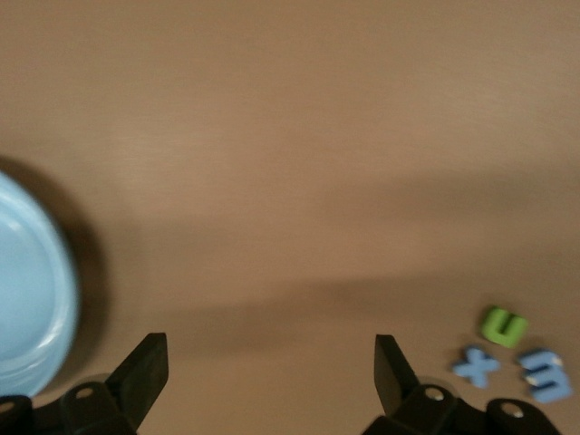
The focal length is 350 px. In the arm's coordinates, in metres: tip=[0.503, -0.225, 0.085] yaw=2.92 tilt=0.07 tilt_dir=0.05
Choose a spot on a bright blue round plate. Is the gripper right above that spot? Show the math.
Bright blue round plate: pixel (39, 289)
Spot straight below the gripper: (287, 292)
Gap right in the image ≈ -0.186 m
Gap up in the image ≈ 0.004 m
Image right, in the arm's axes = (cos(yaw), sin(yaw)) = (cos(2.92), sin(2.92)) = (-0.976, 0.220)
Image up, in the arm's axes = (-sin(yaw), cos(yaw)) = (-0.220, -0.976)
Move = gap right × image right + gap up × image up = -0.186 × (-0.976, 0.220) + 0.004 × (-0.220, -0.976) = (0.181, -0.045) m
Goal = tip + move = (0.503, -0.225) + (0.181, -0.045) = (0.684, -0.270) m
Distance to move = √(0.181² + (-0.045)²) = 0.187 m
Lined up (within 0.02 m)? 0.187 ≥ 0.02, so no
